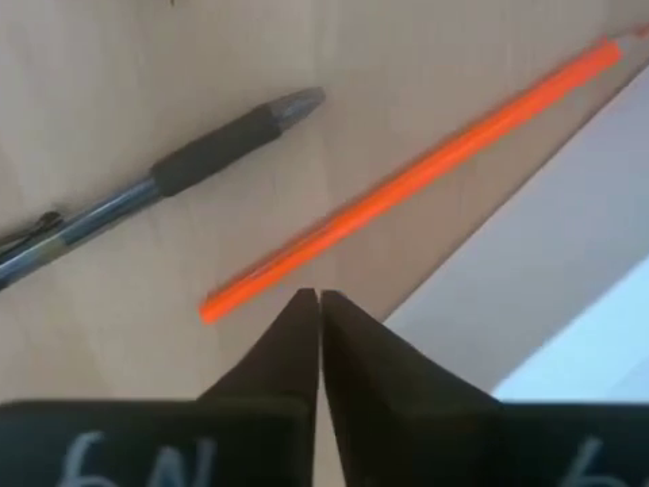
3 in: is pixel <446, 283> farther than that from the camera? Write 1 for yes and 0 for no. 1
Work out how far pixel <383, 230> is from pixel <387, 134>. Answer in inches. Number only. 1.3
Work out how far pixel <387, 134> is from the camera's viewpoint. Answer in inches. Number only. 5.6
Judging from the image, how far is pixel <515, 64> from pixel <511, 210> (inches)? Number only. 1.9
